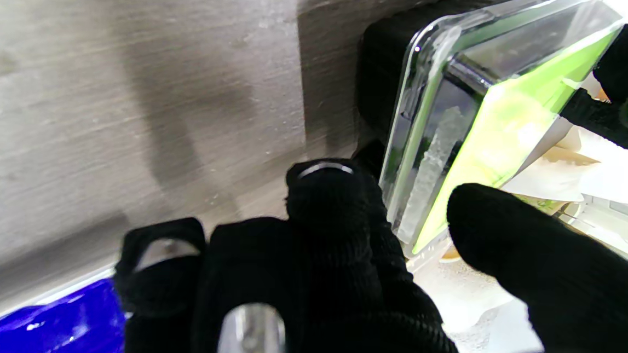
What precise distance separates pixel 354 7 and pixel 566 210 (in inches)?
24.60

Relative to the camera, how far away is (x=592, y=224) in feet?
1.688

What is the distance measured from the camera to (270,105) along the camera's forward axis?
128 millimetres

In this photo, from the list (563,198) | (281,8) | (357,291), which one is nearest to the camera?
(357,291)

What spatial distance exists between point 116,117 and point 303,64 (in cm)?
7.2

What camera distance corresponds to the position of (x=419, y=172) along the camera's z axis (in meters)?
0.142

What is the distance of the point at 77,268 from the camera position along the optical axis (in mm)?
122

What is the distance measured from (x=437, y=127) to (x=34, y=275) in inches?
6.61

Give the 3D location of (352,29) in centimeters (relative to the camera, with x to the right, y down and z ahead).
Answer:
(1.7, -6.4, 12.9)

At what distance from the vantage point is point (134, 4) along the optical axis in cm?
7.9

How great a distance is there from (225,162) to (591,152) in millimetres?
853

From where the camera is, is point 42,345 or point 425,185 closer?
point 42,345

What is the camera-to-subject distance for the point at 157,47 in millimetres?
89

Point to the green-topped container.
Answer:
[484,109]

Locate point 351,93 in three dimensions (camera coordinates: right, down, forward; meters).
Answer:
(0.019, -0.043, 0.154)

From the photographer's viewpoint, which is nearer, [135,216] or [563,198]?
[135,216]

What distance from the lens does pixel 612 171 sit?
61.7 cm

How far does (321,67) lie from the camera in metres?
0.132
